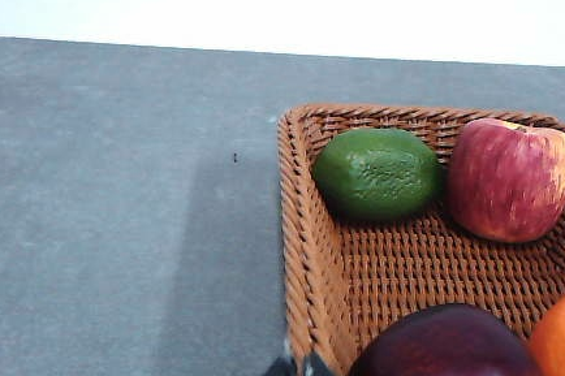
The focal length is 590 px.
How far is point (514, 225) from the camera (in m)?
0.335
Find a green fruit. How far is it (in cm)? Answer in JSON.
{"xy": [374, 173], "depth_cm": 34.0}
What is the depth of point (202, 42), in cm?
70.3
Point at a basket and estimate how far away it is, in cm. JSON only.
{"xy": [357, 277], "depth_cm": 32.7}
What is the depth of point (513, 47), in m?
0.728
